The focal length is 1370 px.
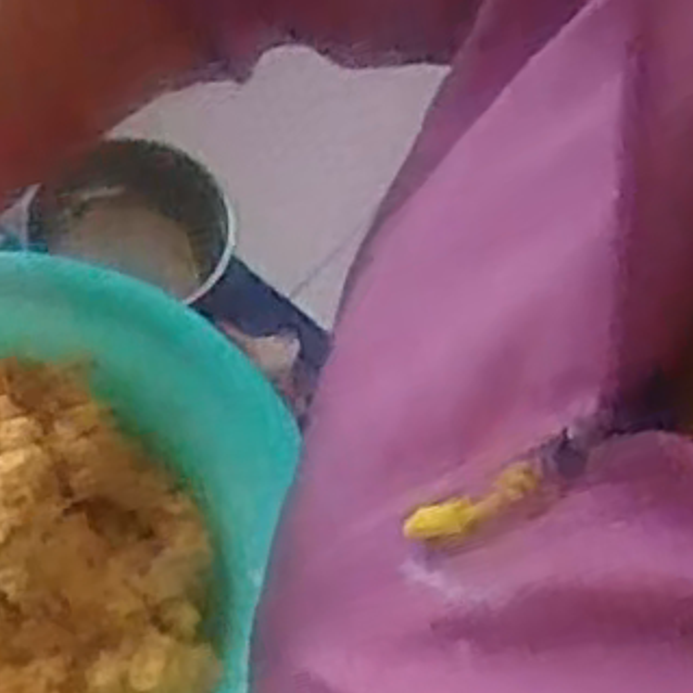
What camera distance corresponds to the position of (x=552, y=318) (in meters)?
0.29

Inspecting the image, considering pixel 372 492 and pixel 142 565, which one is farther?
pixel 142 565

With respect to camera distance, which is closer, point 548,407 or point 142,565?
point 548,407

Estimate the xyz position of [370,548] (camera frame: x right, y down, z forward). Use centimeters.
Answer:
(0.6, 5.0, 33.9)

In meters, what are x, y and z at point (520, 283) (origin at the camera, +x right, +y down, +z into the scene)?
(0.037, -0.013, 0.303)

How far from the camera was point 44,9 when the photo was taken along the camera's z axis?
15.79 inches

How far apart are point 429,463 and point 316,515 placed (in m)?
0.06

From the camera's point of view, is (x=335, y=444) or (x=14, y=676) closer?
(x=335, y=444)

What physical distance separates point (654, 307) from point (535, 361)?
0.136ft

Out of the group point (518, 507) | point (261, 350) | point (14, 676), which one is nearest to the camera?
point (518, 507)

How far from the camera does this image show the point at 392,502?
0.34m

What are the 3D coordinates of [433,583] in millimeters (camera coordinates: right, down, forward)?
(19, 53, 309)

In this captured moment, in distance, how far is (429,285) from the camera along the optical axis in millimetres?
346

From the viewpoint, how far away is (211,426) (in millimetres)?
997

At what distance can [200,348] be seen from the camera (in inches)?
39.07

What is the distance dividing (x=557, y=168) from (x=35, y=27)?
17.7 centimetres

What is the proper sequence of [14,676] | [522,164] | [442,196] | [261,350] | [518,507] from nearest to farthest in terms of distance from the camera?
[518,507] → [522,164] → [442,196] → [14,676] → [261,350]

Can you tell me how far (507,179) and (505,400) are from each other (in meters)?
0.06

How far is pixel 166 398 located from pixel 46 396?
8.8 cm

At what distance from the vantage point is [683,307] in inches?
9.90

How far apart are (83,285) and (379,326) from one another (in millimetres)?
622

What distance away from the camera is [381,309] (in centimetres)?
36.4

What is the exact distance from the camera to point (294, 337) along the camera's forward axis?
111.8cm
